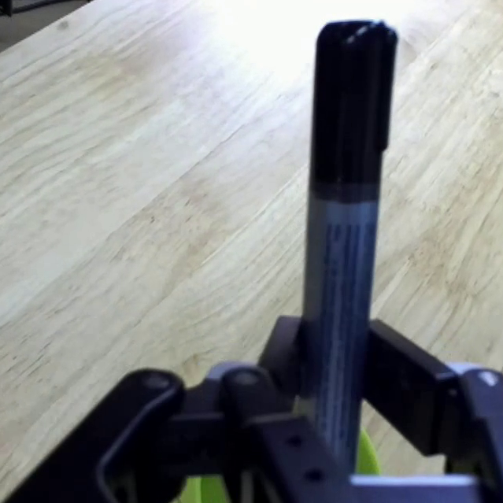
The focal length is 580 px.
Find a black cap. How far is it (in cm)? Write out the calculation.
Pixel: (356, 44)
Edge pixels: (314, 100), (391, 105)
Span in pixels = √((391 - 314)² + (105 - 100)²) = 77 px
True span ≈ 1.7 cm
Distance from the camera = focal length × true span / span in pixels = 580 × 1.7 / 77 = 12.8 cm
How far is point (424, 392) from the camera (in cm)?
12.5
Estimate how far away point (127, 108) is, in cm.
38.9
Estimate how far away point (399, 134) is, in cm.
45.9
